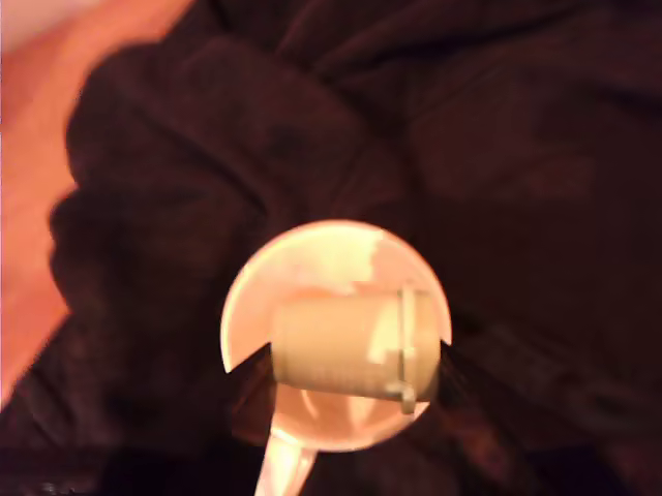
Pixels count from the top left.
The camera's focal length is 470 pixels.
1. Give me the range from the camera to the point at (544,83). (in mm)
That's 281 millimeters.
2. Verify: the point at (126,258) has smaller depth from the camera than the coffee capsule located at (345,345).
no
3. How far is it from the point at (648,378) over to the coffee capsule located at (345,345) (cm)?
My estimate is 18.6 centimeters.
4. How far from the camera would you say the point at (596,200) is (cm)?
Looks like 25.4 centimeters.
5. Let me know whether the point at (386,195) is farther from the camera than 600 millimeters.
no
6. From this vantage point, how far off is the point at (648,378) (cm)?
It's 21.8 centimeters away.
